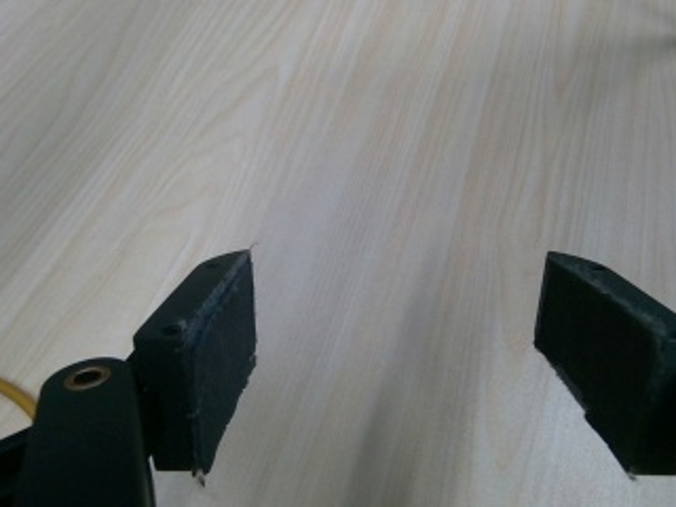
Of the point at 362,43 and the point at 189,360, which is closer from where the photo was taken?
the point at 189,360

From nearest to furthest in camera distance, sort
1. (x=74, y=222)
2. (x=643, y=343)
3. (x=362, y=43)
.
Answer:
1. (x=643, y=343)
2. (x=74, y=222)
3. (x=362, y=43)

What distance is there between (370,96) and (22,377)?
0.730 feet

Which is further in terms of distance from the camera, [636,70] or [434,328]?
[636,70]

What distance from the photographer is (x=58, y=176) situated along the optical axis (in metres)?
0.261

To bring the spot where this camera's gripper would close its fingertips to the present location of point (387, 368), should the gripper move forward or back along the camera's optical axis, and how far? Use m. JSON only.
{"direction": "forward", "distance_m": 0.073}

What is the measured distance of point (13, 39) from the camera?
13.26 inches

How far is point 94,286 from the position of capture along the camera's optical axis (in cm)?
22.2

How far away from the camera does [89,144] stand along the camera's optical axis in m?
0.272

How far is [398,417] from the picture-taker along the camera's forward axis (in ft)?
0.578

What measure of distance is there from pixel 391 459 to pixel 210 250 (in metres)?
0.126

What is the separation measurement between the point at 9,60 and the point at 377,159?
0.273m

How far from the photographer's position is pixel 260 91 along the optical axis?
27.9cm

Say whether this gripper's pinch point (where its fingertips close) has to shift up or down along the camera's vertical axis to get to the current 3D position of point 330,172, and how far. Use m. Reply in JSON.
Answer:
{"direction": "up", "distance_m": 0.050}

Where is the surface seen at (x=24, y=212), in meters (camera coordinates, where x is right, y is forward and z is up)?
(-0.168, 0.251, 0.022)

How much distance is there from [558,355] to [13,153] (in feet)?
1.012

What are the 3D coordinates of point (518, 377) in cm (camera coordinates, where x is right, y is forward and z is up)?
(7.2, 17.8, -4.9)

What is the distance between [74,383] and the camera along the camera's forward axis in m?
0.069

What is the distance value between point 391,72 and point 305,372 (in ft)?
0.607

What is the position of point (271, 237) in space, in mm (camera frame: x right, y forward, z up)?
(-32, 225, 8)

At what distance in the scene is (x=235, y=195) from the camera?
24.0 centimetres

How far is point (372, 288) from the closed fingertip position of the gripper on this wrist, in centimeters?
9.2

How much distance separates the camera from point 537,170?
22.7 centimetres

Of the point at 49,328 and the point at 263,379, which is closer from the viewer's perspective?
the point at 263,379

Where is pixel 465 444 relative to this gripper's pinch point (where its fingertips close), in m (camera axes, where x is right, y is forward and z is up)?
(0.033, 0.055, -0.064)

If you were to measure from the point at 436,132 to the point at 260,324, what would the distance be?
0.451 ft

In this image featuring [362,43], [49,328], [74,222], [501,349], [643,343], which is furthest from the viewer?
[362,43]
